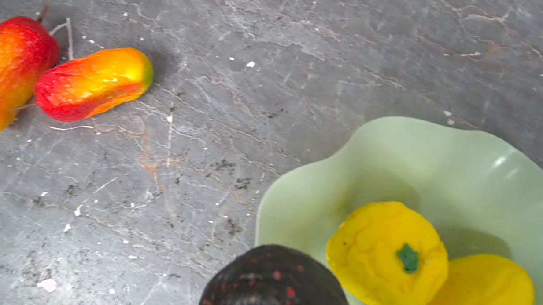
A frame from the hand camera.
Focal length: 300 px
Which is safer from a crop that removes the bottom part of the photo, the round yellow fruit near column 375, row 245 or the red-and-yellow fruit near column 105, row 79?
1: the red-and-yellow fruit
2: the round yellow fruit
1
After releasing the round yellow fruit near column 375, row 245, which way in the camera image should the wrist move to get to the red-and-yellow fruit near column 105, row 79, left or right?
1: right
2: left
2
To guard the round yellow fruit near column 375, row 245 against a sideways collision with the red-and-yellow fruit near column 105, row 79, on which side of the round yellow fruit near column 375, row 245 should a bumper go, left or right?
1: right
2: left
2
